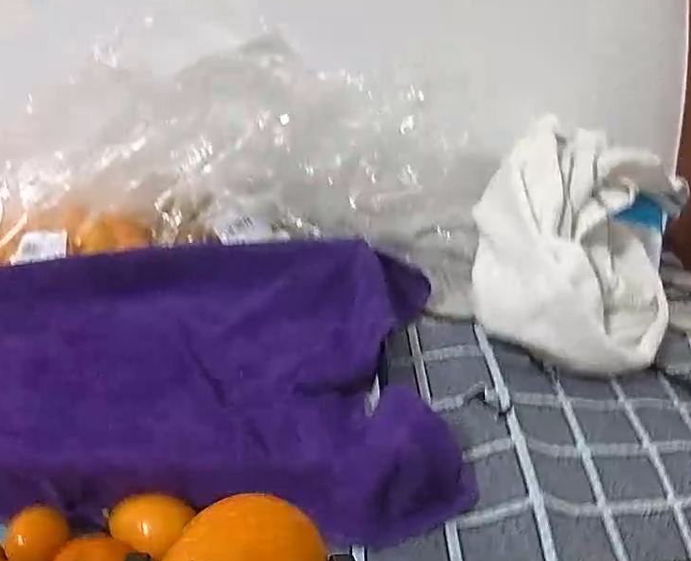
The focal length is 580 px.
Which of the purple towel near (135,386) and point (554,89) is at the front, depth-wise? It's the purple towel near (135,386).
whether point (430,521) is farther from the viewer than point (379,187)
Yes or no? no
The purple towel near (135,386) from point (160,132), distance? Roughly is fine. Approximately 10 in.
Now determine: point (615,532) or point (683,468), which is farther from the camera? Looks like point (683,468).
